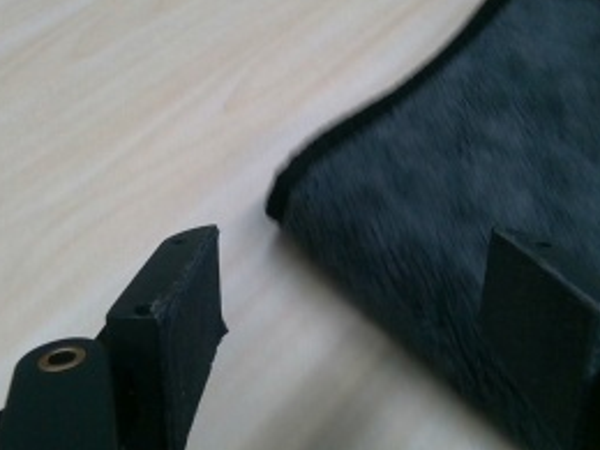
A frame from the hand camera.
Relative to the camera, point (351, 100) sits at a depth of 202 millimeters.
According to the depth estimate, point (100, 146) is 188 millimeters from the camera.
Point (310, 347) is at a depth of 148 millimeters.
